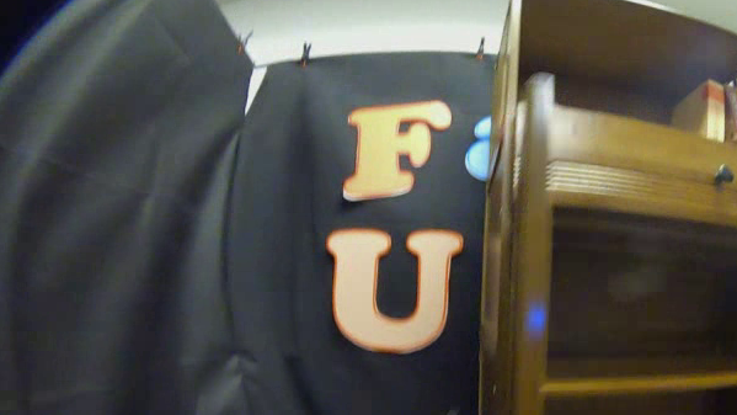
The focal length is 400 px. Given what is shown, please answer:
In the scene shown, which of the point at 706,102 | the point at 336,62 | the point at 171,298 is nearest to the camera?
the point at 706,102

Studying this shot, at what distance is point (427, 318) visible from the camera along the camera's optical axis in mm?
851

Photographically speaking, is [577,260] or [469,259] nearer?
[577,260]

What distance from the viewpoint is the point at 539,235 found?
319 millimetres

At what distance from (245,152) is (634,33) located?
1.038m

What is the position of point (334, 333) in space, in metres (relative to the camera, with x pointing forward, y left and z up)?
(0.935, 0.097, -0.341)

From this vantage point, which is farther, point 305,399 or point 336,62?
point 336,62

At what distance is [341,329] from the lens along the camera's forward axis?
91.3 cm

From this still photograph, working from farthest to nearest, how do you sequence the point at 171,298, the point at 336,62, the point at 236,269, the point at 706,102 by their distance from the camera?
the point at 336,62 → the point at 236,269 → the point at 171,298 → the point at 706,102

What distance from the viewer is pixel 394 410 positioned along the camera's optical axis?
2.708 ft

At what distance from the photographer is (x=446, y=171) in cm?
96.7

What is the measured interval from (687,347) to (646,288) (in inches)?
7.69

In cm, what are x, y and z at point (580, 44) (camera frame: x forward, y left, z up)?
(75.7, -42.6, 46.3)

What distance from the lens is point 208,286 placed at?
0.902 metres

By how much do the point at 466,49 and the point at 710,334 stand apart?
119.3 cm

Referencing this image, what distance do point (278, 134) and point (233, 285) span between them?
0.497 meters

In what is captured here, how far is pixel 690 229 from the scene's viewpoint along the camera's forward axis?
38.7cm

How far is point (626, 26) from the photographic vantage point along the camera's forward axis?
644 mm

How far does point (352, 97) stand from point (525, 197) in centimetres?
92.3

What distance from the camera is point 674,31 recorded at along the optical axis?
0.590 m

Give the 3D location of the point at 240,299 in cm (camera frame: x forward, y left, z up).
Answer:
(96.2, 34.1, -23.9)

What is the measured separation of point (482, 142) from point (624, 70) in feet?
1.376

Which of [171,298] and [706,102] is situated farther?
[171,298]
